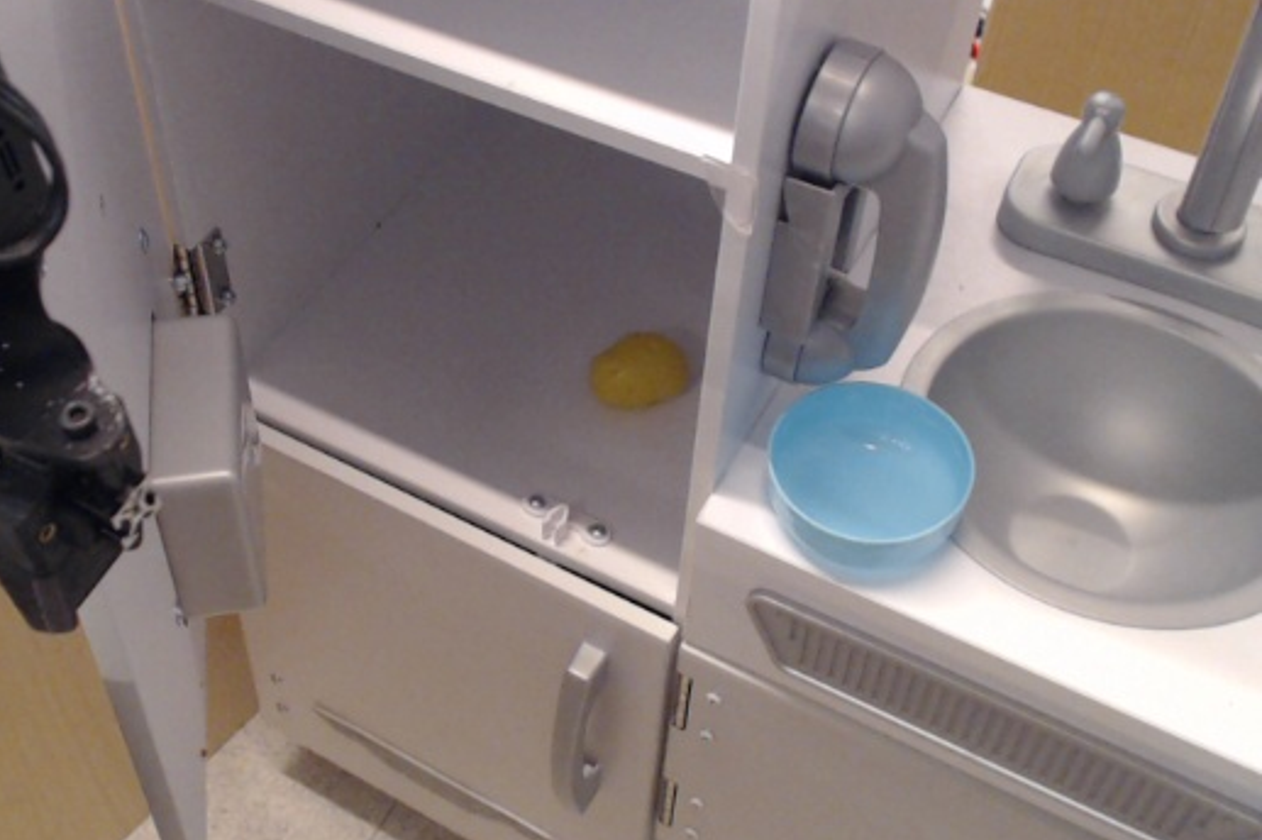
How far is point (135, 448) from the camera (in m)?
0.257
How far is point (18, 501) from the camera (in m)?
0.236
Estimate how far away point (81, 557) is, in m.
0.274
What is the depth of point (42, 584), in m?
0.251
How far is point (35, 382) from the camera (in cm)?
23.2
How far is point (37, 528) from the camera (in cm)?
23.8
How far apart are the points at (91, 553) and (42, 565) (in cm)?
3.1
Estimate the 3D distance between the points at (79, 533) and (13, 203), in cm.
5.6
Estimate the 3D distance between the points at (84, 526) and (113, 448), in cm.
2.8
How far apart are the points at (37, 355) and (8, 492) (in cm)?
2.3
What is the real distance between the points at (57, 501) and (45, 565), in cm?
1.3
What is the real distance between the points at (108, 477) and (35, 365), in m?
0.021
